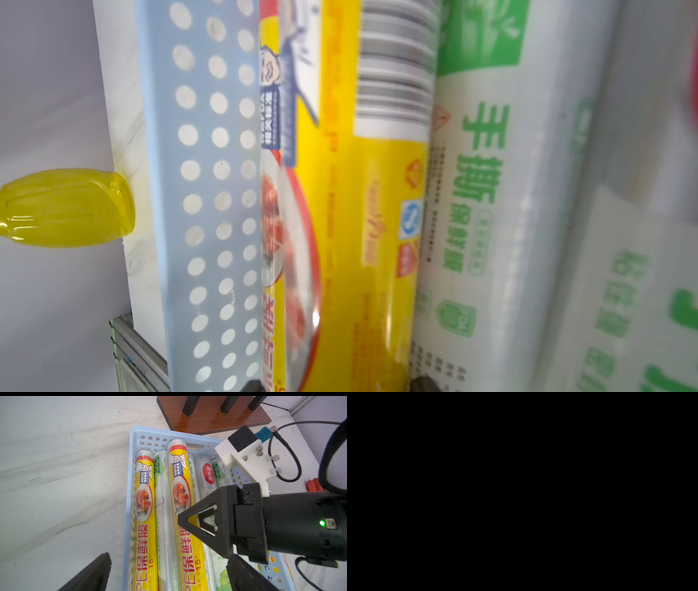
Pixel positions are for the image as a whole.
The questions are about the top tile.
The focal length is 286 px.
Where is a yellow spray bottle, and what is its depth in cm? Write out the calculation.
Position in the image: (56, 207)
Edge pixels: (32, 173), (35, 245)
Size in the image = √((35 - 32)² + (245 - 173)²) = 72 px
Real size ≈ 7.4 cm
Depth = focal length · real size / size in the image = 286 · 7.4 / 72 = 29.4 cm
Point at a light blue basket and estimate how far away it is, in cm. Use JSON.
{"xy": [206, 159], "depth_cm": 14.3}
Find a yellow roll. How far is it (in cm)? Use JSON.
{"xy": [365, 269], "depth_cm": 7.6}
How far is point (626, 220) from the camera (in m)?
0.065
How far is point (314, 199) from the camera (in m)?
0.074
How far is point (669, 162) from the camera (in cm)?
6.0
